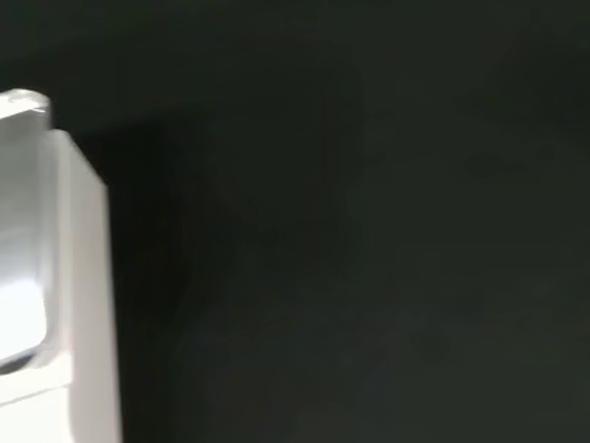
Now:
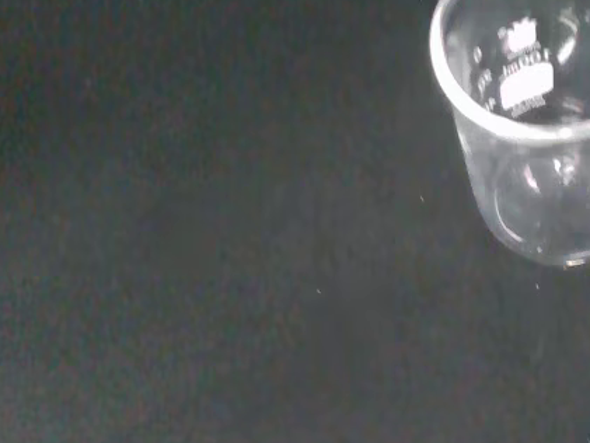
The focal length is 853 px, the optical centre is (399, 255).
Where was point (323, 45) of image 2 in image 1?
[557, 251]
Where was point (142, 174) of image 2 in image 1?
[419, 309]
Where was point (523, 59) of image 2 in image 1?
out of view
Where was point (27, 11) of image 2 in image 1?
[351, 179]
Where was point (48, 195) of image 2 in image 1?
[352, 307]
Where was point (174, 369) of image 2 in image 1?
out of view
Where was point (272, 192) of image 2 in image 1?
[509, 343]
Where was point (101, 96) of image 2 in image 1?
[397, 249]
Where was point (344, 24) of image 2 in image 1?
[574, 240]
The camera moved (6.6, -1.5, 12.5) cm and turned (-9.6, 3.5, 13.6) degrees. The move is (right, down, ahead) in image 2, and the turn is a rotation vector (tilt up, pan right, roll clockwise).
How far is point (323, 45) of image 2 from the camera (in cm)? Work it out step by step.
Match in image 1: (557, 251)
Lens distortion: small
Without the rotation = (557, 251) rotated by (9.6, -3.5, -13.6) degrees = (484, 77)
Disparity in x = 484 - 323 = 161 px
Pixels from centre = 484 - 399 = 85 px
Depth = (focal length * move right - pixels from centre * move ahead) / disparity = (853 * 6.6 - 85 * 12.5) / 161 = (5629.8 - 1062.5) / 161 = 4567.3 / 161 = 28.4 cm
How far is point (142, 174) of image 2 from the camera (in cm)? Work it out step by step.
Match in image 1: (419, 309)
Lens distortion: small
Without the rotation = (419, 309) rotated by (9.6, -3.5, -13.6) degrees = (362, 167)
Disparity in x = 362 - 142 = 220 px
Pixels from centre = 362 - 399 = -37 px
Depth = (focal length * move right - pixels from centre * move ahead) / disparity = (853 * 6.6 - (-37) * 12.5) / 220 = (5629.8 - (-462.5)) / 220 = 6092.3 / 220 = 27.7 cm
